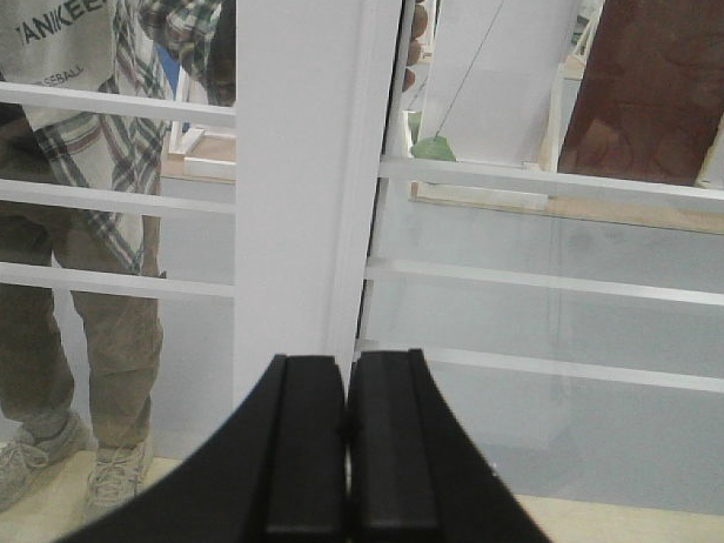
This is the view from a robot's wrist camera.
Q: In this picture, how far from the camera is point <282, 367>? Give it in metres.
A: 0.112 metres
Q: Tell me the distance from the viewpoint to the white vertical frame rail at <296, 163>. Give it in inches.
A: 12.5 inches
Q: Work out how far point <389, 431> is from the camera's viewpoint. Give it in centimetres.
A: 9.2 centimetres
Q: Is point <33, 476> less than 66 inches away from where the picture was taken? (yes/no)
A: yes
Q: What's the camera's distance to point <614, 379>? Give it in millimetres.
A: 446 millimetres
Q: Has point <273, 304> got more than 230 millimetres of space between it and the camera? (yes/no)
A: yes
